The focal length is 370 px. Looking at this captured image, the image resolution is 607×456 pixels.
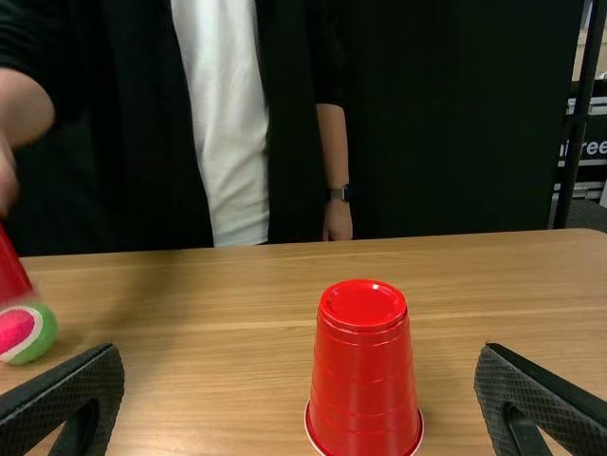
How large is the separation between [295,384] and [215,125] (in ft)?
1.430

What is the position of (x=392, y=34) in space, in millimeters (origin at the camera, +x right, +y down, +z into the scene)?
(195, -400, 750)

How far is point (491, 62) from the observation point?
794 millimetres

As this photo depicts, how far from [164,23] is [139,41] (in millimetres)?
47

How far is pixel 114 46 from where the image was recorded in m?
0.561

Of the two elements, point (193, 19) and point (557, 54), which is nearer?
point (193, 19)

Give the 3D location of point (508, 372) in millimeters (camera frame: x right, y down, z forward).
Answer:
(46, 31, 79)

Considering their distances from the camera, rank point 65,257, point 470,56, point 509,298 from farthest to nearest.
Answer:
point 470,56 > point 65,257 > point 509,298

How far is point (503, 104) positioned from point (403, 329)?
0.778 metres

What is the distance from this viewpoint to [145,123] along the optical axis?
601 mm

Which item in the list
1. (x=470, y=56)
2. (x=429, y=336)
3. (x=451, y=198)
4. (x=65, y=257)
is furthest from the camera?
(x=451, y=198)

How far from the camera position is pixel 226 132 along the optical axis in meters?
0.619

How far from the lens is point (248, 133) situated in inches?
24.68

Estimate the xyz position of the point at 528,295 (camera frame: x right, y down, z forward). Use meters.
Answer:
(0.286, 0.082, 0.450)

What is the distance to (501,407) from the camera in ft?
0.270

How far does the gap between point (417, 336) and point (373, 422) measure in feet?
0.527

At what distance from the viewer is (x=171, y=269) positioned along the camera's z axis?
1.936ft

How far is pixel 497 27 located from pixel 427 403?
0.804m

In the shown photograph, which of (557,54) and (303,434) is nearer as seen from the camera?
(303,434)

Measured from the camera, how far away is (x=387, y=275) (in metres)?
0.523

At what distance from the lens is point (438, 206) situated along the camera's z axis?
2.917ft

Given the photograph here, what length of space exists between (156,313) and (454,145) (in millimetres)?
721
